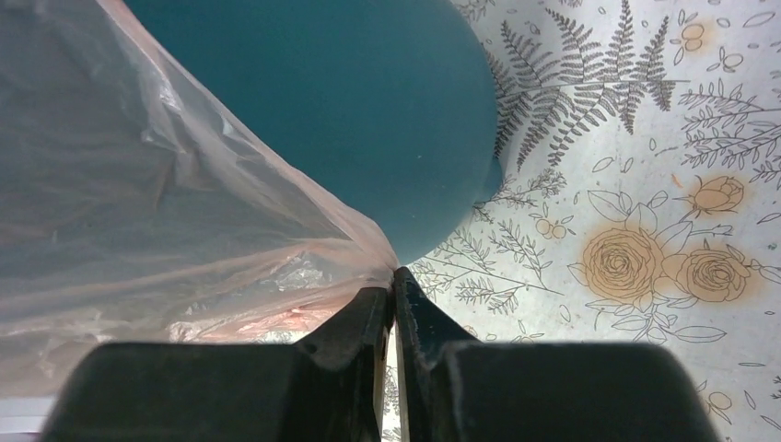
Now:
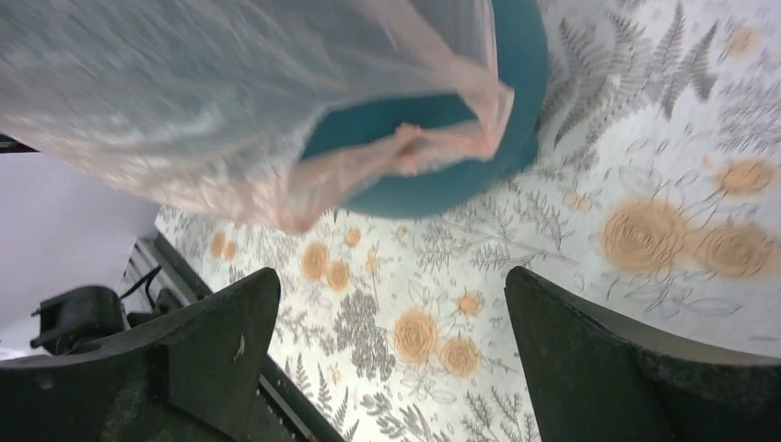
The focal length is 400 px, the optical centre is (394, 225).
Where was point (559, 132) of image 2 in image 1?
[520, 154]
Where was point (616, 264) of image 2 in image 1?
[599, 294]
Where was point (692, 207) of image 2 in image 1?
[666, 231]
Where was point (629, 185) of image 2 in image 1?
[600, 209]
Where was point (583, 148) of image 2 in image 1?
[547, 172]
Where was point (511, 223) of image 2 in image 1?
[489, 255]
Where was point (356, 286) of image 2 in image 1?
hidden
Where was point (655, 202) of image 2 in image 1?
[628, 226]
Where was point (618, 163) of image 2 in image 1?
[585, 186]
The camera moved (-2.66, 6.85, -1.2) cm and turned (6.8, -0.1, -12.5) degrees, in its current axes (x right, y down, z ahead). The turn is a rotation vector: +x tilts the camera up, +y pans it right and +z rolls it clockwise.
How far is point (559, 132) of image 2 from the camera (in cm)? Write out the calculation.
In image 1: (520, 154)
Lens distortion: small
Corrected for the turn = (520, 154) rotated by (-6.8, 0.1, 12.5) degrees = (527, 230)
Shift in y = 230 - 132 = 98 px
Pixels from centre = 230 - 225 = 5 px
Depth = (focal length × move down - pixels from centre × move ahead) / shift = (400 × 6.85 - 5 × (-1.2)) / 98 = (2740 - (-6)) / 98 = 2746 / 98 = 28.0 cm
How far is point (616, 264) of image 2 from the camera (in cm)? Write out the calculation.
In image 1: (599, 294)
Lens distortion: small
Corrected for the turn = (599, 294) rotated by (-6.8, 0.1, 12.5) degrees = (581, 389)
Shift in y = 389 - 264 = 125 px
Pixels from centre = 389 - 225 = 164 px
Depth = (focal length × move down - pixels from centre × move ahead) / shift = (400 × 6.85 - 164 × (-1.2)) / 125 = (2740 - (-196.8)) / 125 = 2936.8 / 125 = 23.5 cm
